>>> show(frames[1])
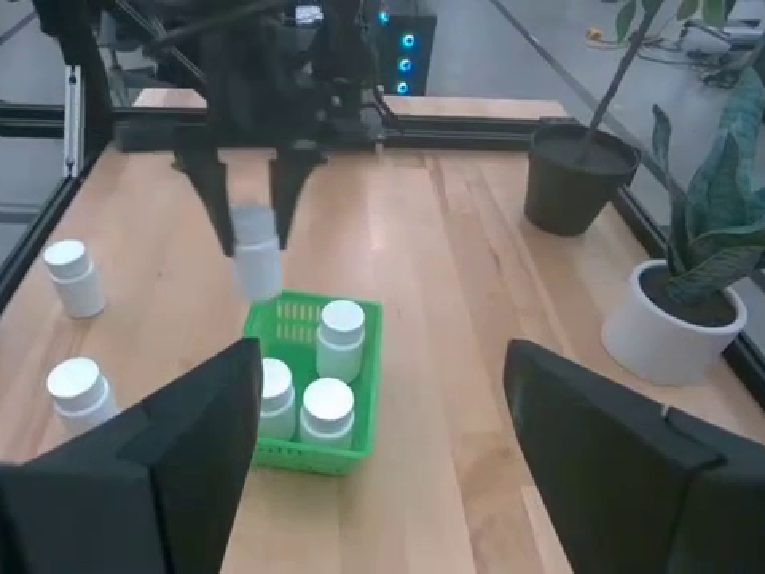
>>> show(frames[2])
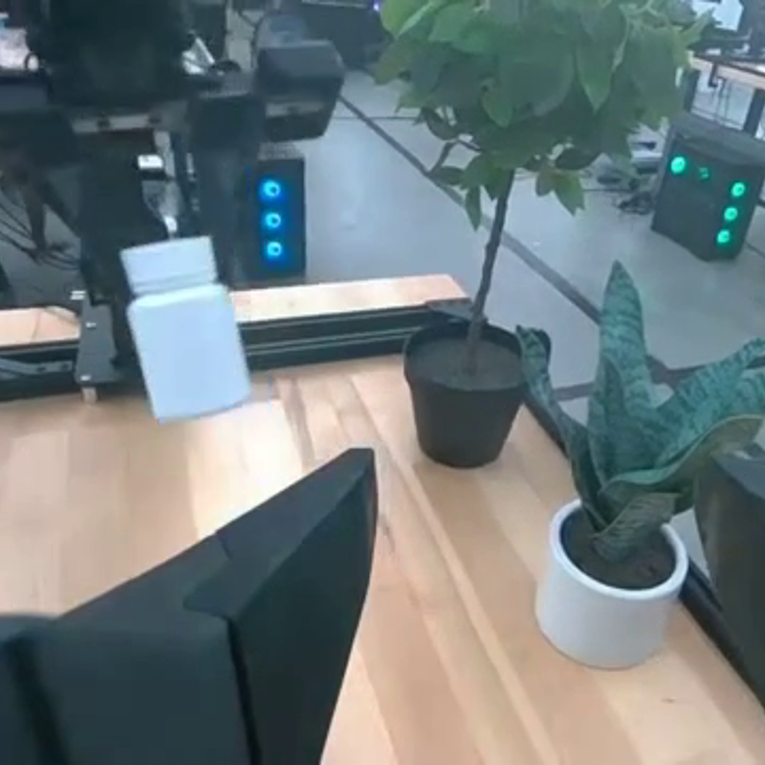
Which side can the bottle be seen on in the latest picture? left
